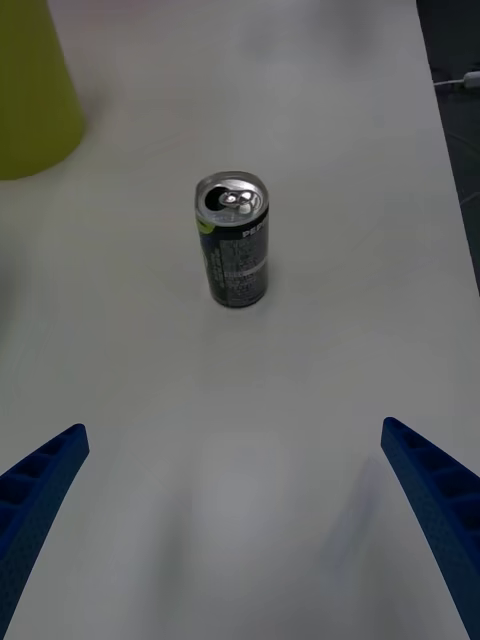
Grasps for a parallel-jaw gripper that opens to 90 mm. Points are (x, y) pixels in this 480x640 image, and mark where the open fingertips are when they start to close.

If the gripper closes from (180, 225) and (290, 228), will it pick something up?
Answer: Yes

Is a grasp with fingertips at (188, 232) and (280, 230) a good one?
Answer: Yes

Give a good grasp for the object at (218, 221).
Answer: [[185, 232], [282, 222]]

